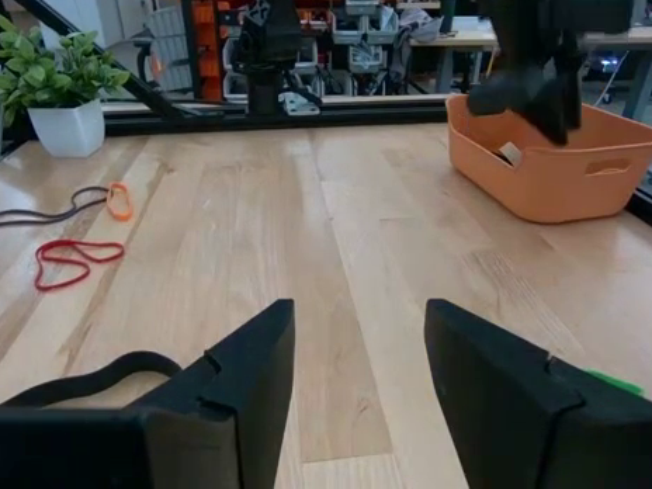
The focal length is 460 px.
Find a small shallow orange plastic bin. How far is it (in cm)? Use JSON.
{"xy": [572, 181], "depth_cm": 39.9}
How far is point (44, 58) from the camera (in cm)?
51.7
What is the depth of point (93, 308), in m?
0.33
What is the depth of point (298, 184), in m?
0.52
